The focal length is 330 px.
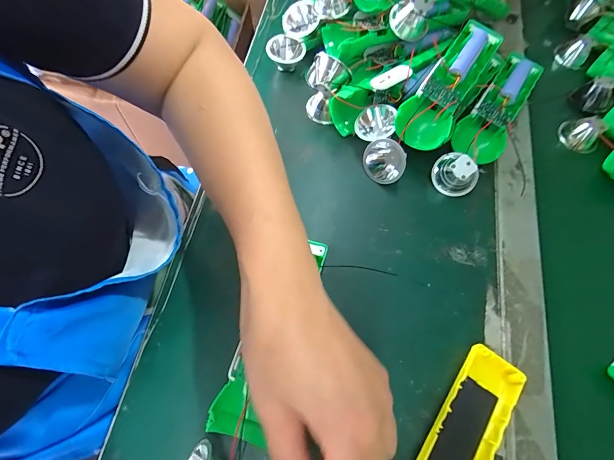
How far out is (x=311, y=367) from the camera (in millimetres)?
161

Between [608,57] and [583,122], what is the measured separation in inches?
4.67

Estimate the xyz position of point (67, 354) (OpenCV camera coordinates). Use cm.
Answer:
(-13.2, 6.9, 18.2)

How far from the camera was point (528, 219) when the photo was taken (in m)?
0.325

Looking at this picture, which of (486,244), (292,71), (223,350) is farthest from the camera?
(292,71)

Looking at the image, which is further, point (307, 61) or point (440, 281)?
point (307, 61)

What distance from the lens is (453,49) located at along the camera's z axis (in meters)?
0.345

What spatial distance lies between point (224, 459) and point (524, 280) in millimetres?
296

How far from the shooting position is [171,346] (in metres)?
0.275

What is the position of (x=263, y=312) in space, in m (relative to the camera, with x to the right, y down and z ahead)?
(-0.023, 0.043, 0.173)

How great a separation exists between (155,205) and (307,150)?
6.47 inches

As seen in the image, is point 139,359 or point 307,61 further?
point 307,61

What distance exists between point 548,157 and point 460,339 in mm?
262

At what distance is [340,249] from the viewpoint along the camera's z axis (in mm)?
309

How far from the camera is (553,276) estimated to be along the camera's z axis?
39.8 cm

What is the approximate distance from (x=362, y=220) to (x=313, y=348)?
7.01 inches

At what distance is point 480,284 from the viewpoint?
30.2 centimetres

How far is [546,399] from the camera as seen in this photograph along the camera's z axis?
0.886 feet

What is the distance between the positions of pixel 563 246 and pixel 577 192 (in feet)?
0.211

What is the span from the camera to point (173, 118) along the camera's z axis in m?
0.239

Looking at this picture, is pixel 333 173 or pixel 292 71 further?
pixel 292 71

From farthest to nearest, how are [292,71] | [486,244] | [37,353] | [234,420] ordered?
[292,71] → [486,244] → [234,420] → [37,353]

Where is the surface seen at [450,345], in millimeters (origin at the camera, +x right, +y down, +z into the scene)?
(122, 98, 281)
